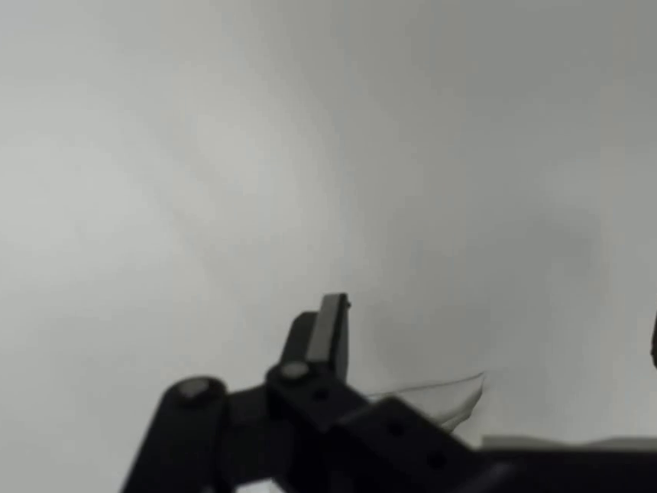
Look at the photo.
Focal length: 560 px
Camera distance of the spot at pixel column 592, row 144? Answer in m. Estimated at 0.272 m.
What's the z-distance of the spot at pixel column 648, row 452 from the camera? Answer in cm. That's 9.1 cm.
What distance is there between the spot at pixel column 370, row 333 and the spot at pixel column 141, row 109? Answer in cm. About 17.6 cm.
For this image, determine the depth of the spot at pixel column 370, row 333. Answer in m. Close to 0.331 m.
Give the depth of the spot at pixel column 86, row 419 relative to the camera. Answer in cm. 39.7 cm.
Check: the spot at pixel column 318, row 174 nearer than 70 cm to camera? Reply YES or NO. YES
